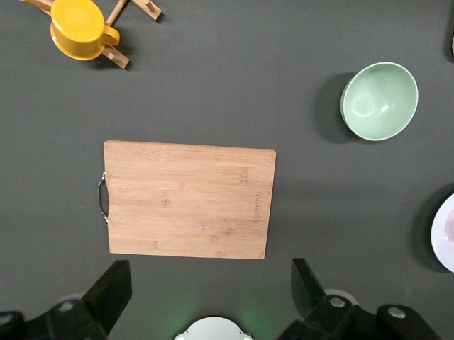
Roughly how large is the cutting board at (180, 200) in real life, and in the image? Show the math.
Real size ≈ 32.4 cm
Opposite edges: (108, 196), (269, 205)
Size in pixels = √((269 - 108)² + (205 - 196)²) = 161 px
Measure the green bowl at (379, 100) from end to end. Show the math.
Real size ≈ 13.0 cm
Opposite edges: (355, 75), (405, 126)
Size in pixels = √((405 - 355)² + (126 - 75)²) = 71 px
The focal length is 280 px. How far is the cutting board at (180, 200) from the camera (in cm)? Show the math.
Distance from the camera = focal length × real size / size in pixels = 280 × 32.4 / 161 = 56.3 cm
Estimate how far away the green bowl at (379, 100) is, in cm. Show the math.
Distance from the camera = focal length × real size / size in pixels = 280 × 13.0 / 71 = 51.3 cm
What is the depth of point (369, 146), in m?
0.56
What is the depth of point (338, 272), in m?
0.62
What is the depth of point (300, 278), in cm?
12.9
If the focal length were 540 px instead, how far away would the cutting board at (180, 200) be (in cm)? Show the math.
Distance from the camera = focal length × real size / size in pixels = 540 × 32.4 / 161 = 108.7 cm
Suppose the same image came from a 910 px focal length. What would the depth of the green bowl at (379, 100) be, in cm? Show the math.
Distance from the camera = focal length × real size / size in pixels = 910 × 13.0 / 71 = 166.6 cm
